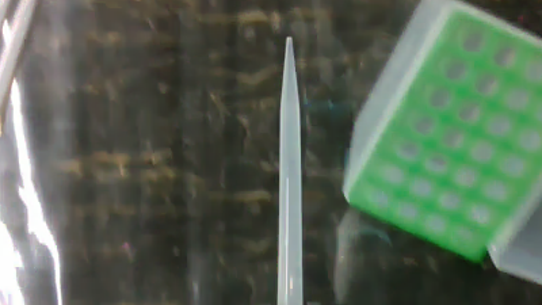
Is the spot at <57, 58> nearer than 30 cm to the camera or not? Reply YES or NO.
NO

how far away is the spot at <290, 42> from the camera in this shot
(Unit: cm)
44.6

how far away is the spot at <258, 243> from the camera in this shot
(Unit: cm)
51.6

Please compute the straight-line distance between the spot at <205, 137> and the spot at <427, 105>. (Unit: cm)
21.6

Is the separation between the spot at <427, 105> and the camera under 41 cm? Reply YES or NO.
YES

Which has the larger distance to the camera, the spot at <205, 137> or the spot at <502, 187>?
spot at <205, 137>

What's the camera depth reading for the spot at <31, 197>, in cm?
52.8

What's the length of the vector from the spot at <31, 197> to the spot at <290, 42>, in cm?
25.9

